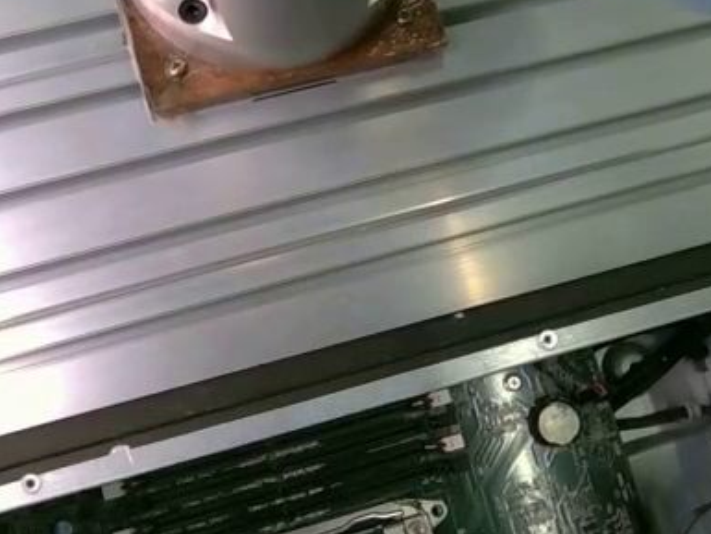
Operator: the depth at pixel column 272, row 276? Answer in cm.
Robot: 37 cm
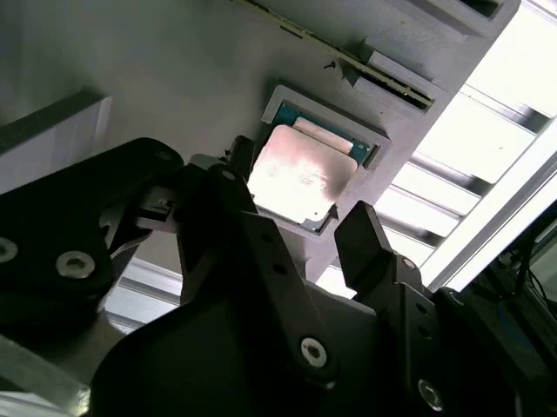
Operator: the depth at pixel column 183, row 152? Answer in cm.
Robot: 17 cm
